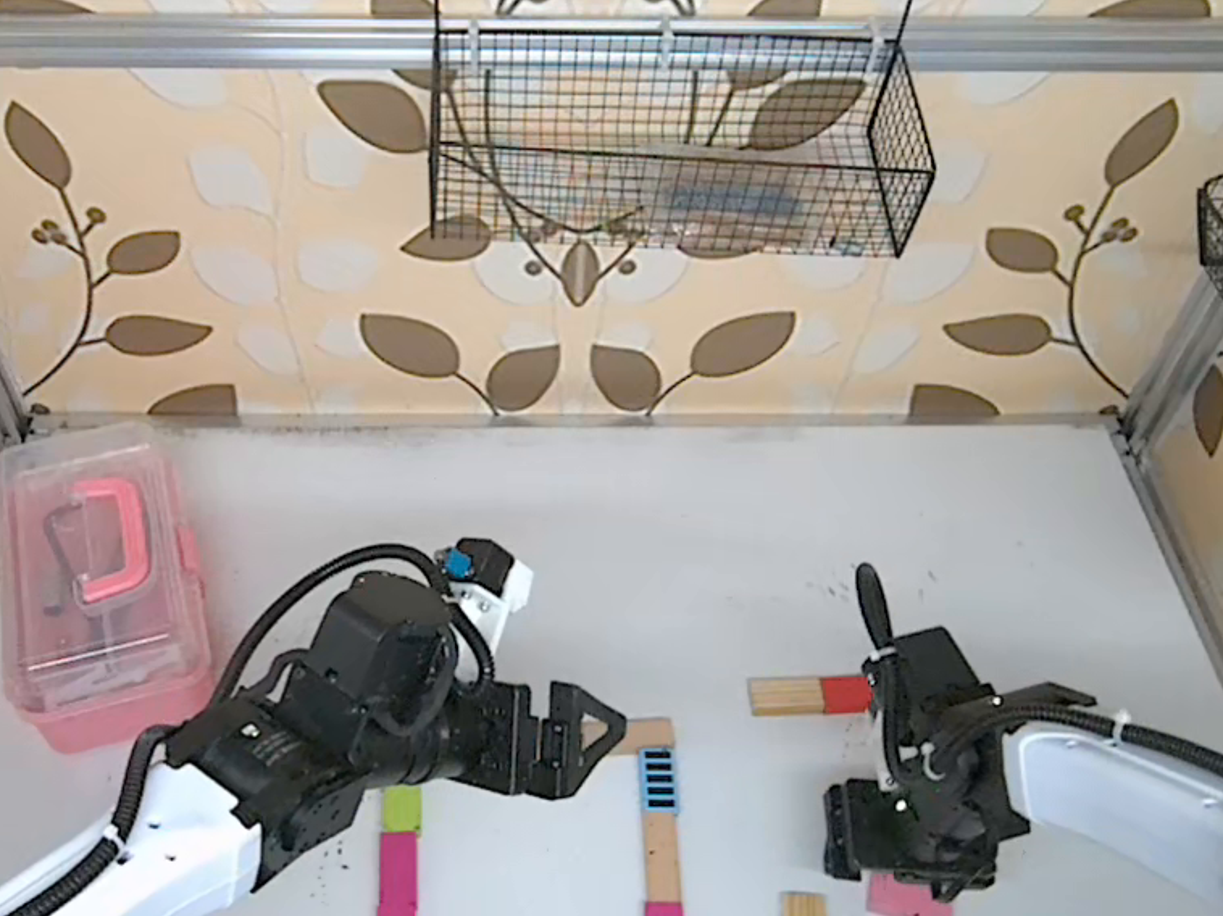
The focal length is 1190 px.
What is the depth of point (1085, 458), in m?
1.210
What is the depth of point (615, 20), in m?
0.938
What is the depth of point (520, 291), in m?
1.141
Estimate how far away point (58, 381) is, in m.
1.238
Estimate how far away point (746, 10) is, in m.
0.926
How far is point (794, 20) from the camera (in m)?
0.925
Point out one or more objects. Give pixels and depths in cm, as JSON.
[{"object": "blue striped block", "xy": [662, 778], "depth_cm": 95.6}, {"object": "natural wood block upright", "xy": [660, 831], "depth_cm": 93.5}, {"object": "pink plastic storage box", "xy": [105, 623], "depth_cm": 96.9}, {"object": "small natural wood block", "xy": [802, 913], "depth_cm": 88.6}]
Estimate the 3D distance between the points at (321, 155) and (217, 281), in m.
0.184
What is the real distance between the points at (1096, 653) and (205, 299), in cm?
88.0
